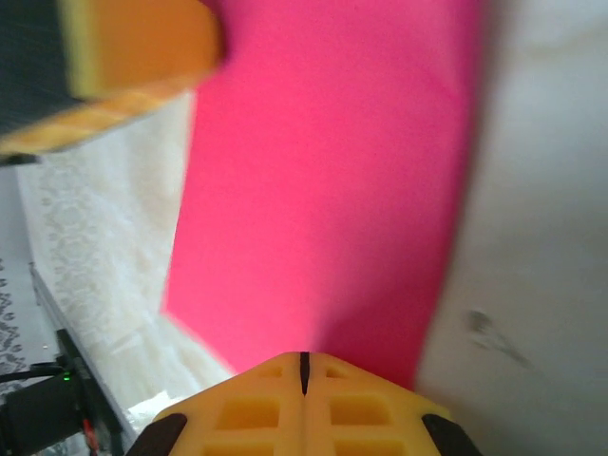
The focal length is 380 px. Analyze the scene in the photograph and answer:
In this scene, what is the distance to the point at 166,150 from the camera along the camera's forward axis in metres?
0.146

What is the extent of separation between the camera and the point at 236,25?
98mm

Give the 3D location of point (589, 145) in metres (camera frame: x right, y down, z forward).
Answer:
(0.039, -0.012, 0.050)

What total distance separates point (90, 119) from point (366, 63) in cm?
7.0

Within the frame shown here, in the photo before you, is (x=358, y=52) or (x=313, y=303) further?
(x=313, y=303)

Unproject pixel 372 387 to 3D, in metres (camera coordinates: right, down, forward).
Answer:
(0.013, 0.030, 0.072)

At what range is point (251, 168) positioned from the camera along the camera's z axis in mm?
105

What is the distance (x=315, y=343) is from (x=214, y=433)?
0.043 metres

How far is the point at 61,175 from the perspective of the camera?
0.976 ft

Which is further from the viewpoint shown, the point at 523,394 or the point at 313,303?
the point at 313,303

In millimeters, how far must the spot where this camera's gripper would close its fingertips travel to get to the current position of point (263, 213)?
44

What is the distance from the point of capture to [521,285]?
0.060 m

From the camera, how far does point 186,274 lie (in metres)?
0.150

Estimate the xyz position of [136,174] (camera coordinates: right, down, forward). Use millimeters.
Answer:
(-79, -27, 175)

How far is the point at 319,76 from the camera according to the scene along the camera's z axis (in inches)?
3.19

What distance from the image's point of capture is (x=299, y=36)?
8.3cm

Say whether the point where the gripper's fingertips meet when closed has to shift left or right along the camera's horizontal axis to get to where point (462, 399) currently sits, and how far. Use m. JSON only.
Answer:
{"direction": "right", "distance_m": 0.030}

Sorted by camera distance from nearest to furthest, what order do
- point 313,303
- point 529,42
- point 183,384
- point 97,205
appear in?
point 529,42, point 313,303, point 183,384, point 97,205

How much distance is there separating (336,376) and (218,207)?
0.068m

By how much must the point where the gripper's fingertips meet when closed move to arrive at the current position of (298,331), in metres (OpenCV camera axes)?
(-0.002, -0.008, 0.008)

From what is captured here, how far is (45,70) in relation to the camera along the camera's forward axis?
0.253 feet

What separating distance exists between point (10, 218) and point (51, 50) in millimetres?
612

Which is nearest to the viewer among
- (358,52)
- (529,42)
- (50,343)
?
(529,42)

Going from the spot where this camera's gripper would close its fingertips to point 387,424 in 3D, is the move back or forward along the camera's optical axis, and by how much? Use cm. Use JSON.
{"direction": "back", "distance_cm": 2.8}

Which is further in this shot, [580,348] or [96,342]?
[96,342]

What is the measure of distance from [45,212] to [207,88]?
366 millimetres
